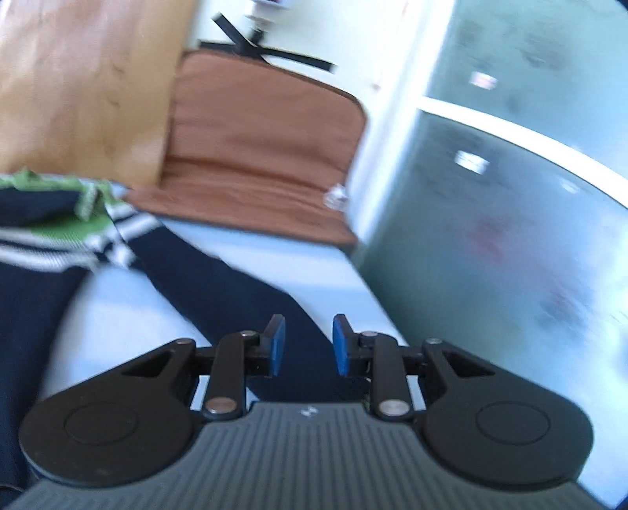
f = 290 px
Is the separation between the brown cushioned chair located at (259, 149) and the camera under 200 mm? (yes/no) no
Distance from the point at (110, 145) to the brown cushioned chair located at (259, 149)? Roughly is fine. 249 mm
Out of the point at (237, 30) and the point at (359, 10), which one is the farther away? the point at (359, 10)
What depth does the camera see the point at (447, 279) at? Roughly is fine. 429 mm
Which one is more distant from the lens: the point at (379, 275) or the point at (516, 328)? the point at (379, 275)
